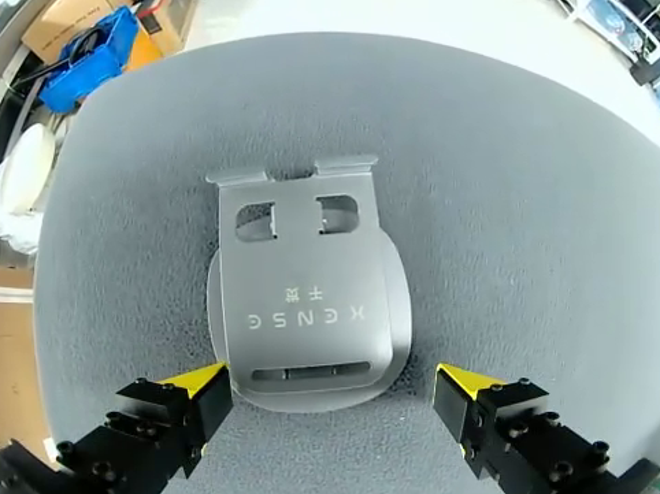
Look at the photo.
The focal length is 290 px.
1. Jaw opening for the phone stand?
~3.2 in
